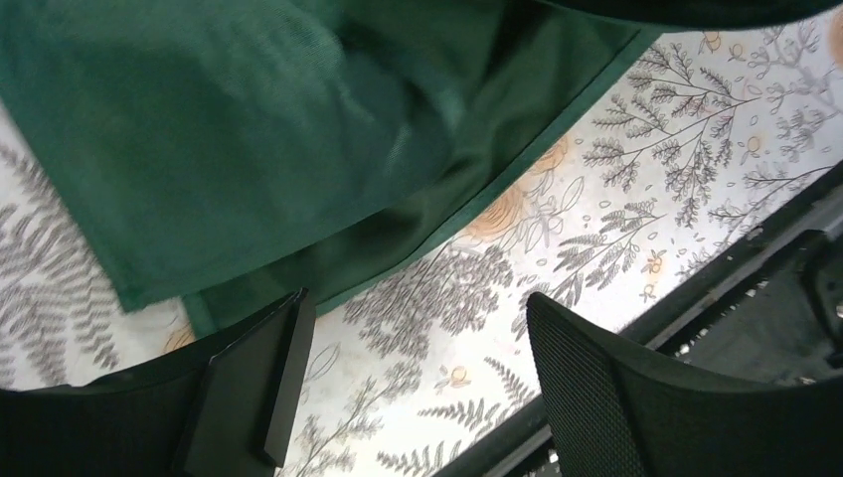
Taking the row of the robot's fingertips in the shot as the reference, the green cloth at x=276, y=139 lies above it.
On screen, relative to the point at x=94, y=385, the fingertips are higher.
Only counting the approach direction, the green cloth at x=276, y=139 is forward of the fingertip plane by 2.8 inches.
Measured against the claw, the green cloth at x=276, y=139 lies left.
